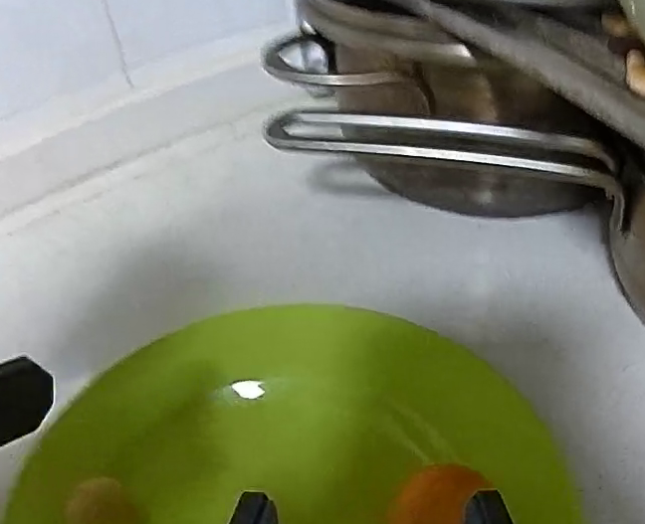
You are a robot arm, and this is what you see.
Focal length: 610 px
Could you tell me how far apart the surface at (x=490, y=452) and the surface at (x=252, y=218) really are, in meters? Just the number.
0.201
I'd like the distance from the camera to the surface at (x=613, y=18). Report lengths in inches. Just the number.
8.1
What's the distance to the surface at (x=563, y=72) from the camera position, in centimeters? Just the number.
19.1
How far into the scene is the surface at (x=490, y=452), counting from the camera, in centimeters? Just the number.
20.8
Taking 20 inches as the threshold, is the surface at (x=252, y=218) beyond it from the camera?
Nope.
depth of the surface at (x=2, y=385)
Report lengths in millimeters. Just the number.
115
